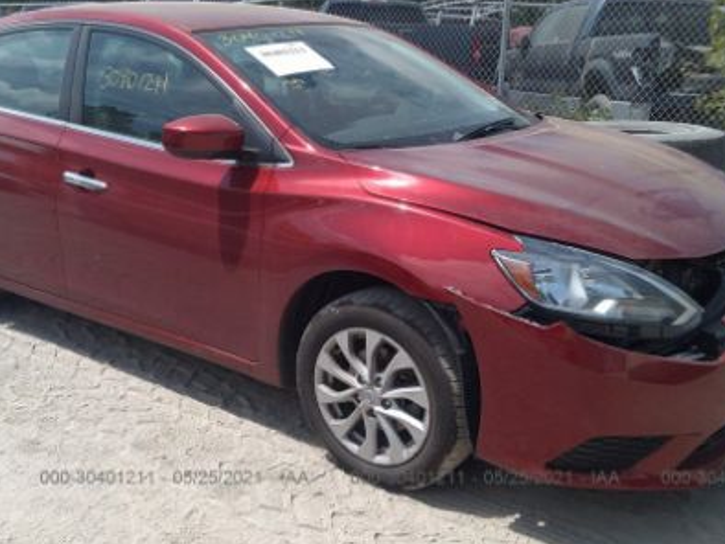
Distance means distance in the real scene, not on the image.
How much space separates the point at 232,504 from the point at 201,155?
1.27 meters

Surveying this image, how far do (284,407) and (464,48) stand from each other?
27.0 feet

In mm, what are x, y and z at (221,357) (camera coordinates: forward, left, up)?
(3811, 570, -346)

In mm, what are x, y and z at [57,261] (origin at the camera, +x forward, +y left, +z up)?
(4329, 1409, 47)

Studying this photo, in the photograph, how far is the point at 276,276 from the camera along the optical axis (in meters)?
3.51

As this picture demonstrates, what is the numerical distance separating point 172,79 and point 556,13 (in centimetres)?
762

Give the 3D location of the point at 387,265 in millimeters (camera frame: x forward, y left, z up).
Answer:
(3167, -82, 22)

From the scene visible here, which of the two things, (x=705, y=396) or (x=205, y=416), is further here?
(x=205, y=416)

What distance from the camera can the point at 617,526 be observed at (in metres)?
3.25

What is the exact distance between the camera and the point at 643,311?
293 cm

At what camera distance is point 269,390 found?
4.32 m

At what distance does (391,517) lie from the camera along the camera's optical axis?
328 cm

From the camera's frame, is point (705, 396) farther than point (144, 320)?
No

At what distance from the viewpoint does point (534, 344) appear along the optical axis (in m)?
2.93

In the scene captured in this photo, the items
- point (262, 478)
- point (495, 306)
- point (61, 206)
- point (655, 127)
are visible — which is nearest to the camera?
point (495, 306)

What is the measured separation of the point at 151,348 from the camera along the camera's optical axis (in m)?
4.73

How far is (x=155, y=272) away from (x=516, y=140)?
1590 millimetres

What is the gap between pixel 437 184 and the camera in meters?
3.20

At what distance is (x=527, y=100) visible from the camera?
34.0 feet

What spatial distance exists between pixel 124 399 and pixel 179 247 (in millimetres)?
830

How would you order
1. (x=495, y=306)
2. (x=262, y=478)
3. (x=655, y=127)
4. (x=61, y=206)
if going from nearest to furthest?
(x=495, y=306), (x=262, y=478), (x=61, y=206), (x=655, y=127)

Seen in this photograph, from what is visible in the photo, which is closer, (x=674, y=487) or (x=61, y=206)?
(x=674, y=487)

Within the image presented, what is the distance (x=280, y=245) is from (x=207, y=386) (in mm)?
1125
